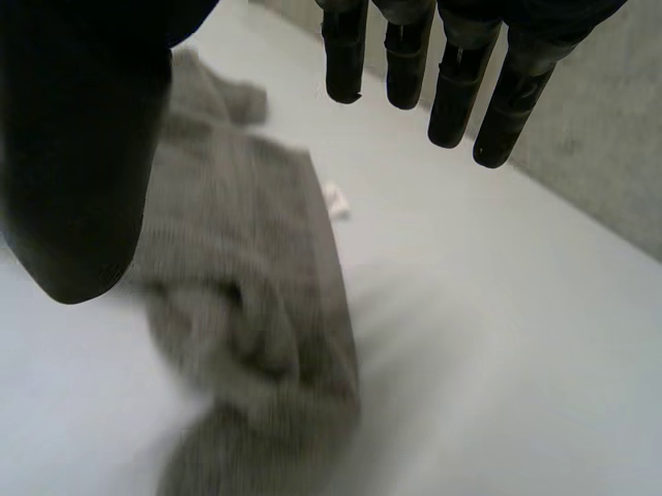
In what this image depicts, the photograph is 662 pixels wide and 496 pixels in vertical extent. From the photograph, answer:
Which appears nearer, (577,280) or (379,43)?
(577,280)

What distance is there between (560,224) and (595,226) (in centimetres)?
6.3

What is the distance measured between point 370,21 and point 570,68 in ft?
1.23

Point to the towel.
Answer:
(258, 279)

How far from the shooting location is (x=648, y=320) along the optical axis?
0.50 metres

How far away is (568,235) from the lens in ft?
1.92

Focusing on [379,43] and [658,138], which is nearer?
[658,138]

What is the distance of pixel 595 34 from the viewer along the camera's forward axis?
0.56m

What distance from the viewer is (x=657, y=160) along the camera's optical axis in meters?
0.56

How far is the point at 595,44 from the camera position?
56.7 cm

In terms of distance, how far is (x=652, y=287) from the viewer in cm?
53.9

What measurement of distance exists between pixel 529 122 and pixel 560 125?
0.05m

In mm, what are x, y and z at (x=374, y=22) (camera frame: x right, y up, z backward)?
(91, 427, -777)

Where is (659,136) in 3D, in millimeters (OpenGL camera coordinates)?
(452, 147, -549)

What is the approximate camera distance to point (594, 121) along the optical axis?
593mm

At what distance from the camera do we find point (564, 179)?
2.102 feet

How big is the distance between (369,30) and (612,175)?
1.643ft
